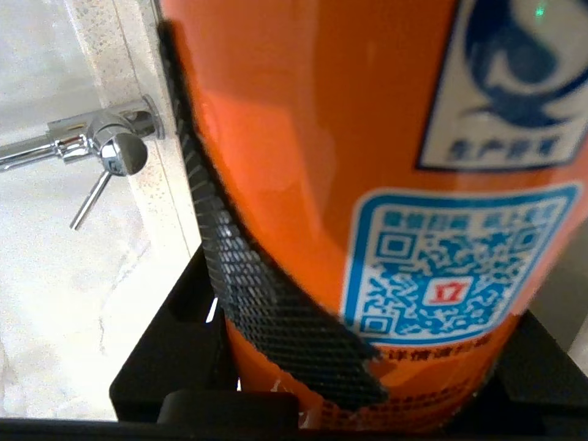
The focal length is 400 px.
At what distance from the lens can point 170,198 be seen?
56.8cm

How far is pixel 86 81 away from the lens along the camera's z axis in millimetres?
449

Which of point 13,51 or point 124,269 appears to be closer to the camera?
point 13,51

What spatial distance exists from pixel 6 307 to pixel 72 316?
8.4 centimetres

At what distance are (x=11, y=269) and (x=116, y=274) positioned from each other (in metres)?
0.129

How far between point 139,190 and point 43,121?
0.459 feet

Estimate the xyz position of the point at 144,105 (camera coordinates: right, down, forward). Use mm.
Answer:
(-165, -127, 443)

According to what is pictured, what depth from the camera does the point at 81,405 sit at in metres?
0.649

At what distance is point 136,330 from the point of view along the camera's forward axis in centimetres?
65.1

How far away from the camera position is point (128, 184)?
538 millimetres

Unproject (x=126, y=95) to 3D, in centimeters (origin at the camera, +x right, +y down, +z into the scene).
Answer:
(-19.5, -14.6, 46.8)

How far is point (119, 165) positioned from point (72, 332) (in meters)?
0.331

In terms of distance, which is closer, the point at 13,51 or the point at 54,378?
the point at 13,51

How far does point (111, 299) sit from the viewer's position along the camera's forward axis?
60.0 cm

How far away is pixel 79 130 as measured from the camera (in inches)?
16.16

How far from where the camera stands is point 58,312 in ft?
1.829

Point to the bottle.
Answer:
(334, 154)

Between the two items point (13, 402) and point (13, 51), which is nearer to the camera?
point (13, 51)
